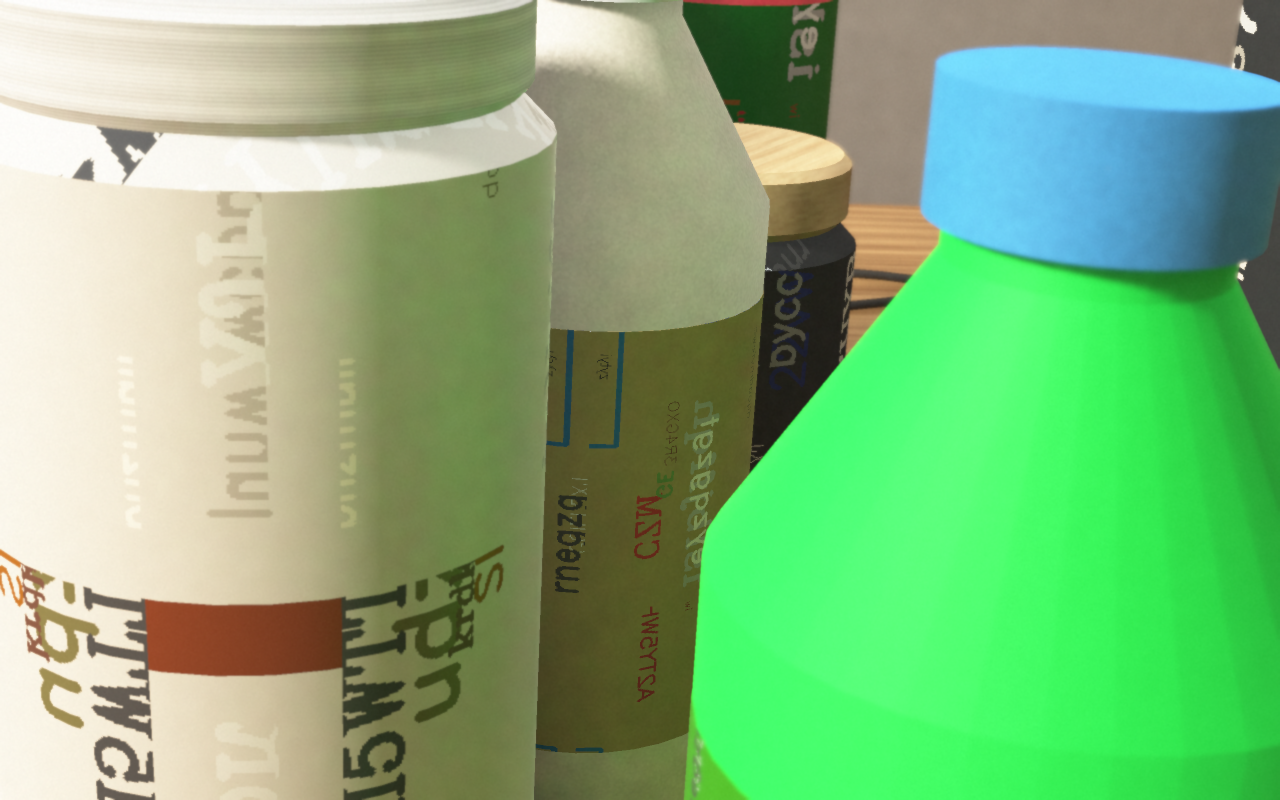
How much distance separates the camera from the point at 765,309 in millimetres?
373

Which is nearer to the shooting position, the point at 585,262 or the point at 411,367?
the point at 411,367

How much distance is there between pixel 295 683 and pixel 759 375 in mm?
177

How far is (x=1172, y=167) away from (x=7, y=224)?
0.134 meters

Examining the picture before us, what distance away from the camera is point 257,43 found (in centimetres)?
19.4

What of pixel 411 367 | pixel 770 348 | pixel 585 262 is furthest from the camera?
pixel 770 348

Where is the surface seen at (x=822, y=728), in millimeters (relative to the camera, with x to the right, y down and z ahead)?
(15, 28, 147)

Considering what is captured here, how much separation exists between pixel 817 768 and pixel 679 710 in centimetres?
16.6

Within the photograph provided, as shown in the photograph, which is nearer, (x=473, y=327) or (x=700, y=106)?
(x=473, y=327)

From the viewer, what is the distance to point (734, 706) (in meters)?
0.158

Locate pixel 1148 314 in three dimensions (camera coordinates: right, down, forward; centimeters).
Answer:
(4.2, -0.7, 14.5)

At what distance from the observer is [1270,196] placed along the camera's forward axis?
0.480 feet

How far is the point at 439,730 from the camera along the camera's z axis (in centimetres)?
23.3

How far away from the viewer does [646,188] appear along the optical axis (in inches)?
10.96

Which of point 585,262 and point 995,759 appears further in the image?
point 585,262

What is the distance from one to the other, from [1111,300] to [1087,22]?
3.839 m

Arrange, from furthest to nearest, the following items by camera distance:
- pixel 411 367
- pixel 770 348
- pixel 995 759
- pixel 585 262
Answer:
pixel 770 348 > pixel 585 262 > pixel 411 367 > pixel 995 759

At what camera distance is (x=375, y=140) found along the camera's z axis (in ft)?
0.671

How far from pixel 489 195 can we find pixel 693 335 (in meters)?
0.080

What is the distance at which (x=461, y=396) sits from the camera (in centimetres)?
21.9

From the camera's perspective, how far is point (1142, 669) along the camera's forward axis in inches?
5.47

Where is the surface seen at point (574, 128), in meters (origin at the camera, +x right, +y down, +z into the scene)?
(-0.010, -0.043, 0.279)

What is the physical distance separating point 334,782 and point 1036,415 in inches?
4.70
